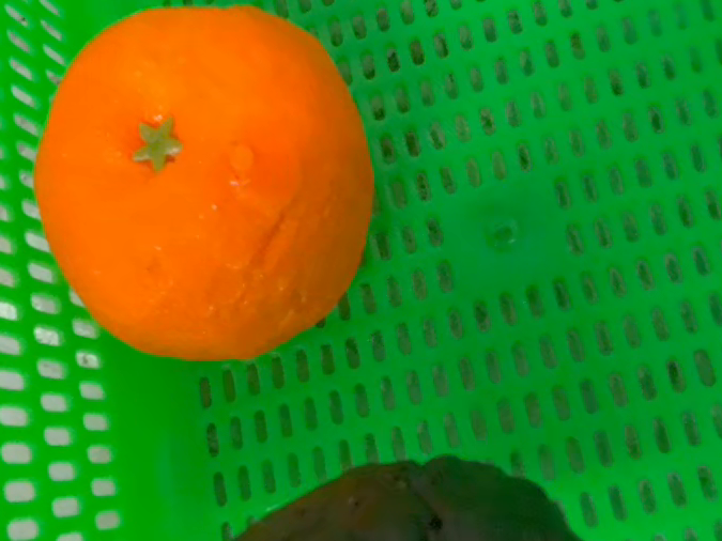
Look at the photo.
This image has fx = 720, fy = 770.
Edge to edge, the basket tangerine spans 2.7 inches.
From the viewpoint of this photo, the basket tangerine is 5.4 inches away.
